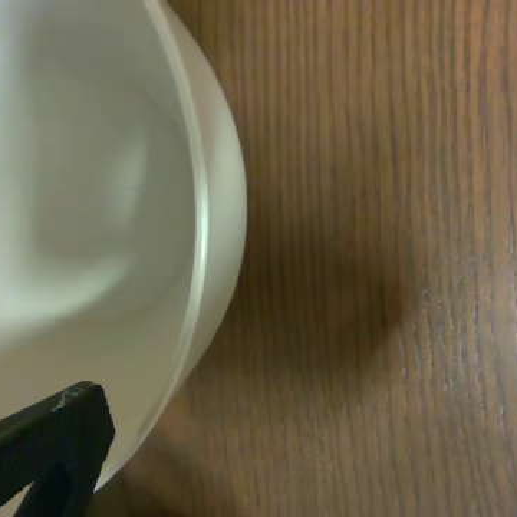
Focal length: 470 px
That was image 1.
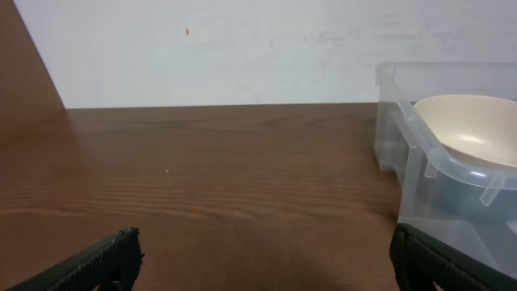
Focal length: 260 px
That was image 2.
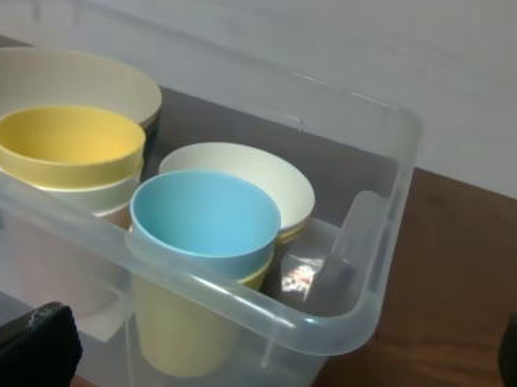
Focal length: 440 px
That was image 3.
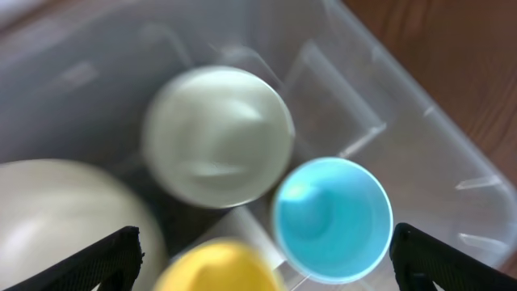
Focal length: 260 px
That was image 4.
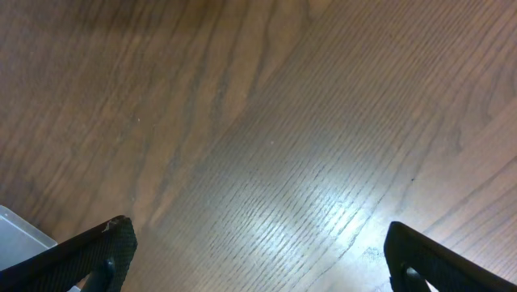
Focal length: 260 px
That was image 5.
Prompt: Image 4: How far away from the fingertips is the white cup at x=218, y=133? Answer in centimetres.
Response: It measures 15.1 cm.

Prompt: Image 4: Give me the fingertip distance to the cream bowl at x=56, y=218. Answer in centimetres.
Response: Roughly 17.2 cm.

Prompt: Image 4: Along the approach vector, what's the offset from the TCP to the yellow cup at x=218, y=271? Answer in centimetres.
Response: 3.0 cm more.

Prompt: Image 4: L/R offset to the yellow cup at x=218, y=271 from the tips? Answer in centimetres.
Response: That's 2.3 cm left.

